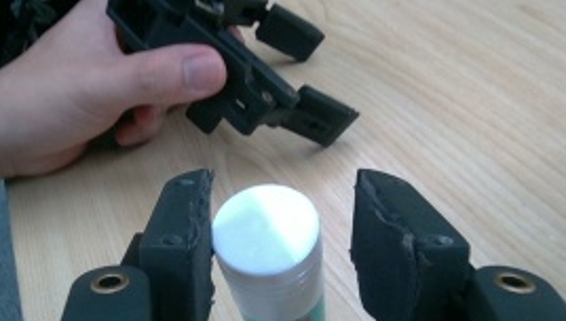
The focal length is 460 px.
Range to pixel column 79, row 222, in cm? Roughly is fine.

About 24 centimeters.

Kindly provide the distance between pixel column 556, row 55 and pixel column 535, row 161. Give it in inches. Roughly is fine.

Around 4 inches.

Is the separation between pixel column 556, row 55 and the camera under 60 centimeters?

yes

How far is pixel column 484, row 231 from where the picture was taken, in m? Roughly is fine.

About 0.21 meters from the camera.

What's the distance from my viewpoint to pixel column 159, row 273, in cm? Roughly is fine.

It's 7 centimeters away.

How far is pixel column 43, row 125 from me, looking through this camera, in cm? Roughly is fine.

Roughly 21 centimeters.

